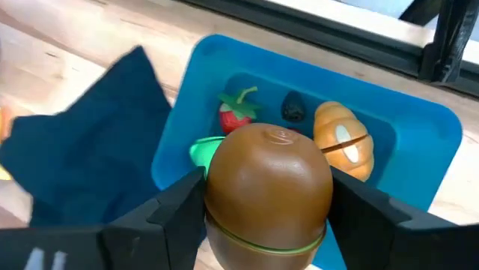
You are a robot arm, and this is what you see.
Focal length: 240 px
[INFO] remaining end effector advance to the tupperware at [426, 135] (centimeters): 7.8
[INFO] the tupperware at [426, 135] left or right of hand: right
